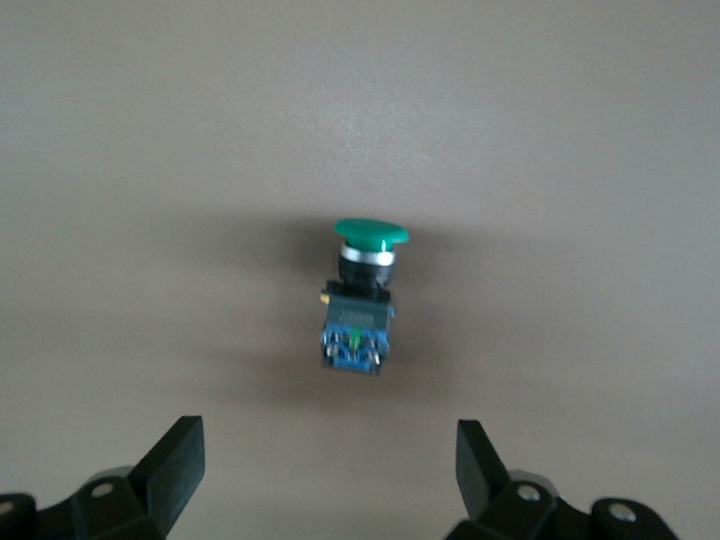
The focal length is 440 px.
Q1. So how far is the button @ x=360, y=297 from pixel x=25, y=109, in inches? Roughly is fine. Digits only.
A1. 8

Q2. Report the depth value at the button @ x=360, y=297. Give it in inches. Roughly is fine. Digits only.
A2. 9

Q3. how far away is pixel x=573, y=45 from the camera in this shot
Give it in inches. Roughly is fine. Digits only.
A3. 9

